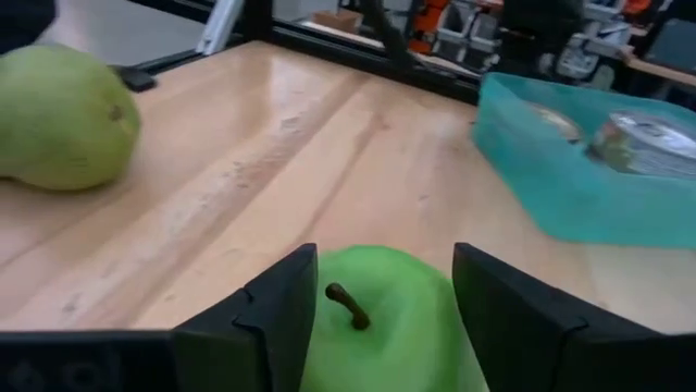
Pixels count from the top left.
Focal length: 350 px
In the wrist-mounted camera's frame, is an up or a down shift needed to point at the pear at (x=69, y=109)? Up.
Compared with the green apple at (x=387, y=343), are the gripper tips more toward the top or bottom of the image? Top.
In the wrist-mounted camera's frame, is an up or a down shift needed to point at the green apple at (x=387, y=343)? Down.
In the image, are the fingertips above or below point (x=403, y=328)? Above.
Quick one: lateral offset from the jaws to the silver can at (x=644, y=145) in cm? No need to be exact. Right: 22 cm.
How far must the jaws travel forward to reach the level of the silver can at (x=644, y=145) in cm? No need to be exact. 18 cm.
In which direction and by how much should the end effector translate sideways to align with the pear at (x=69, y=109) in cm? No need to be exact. Left: 15 cm.
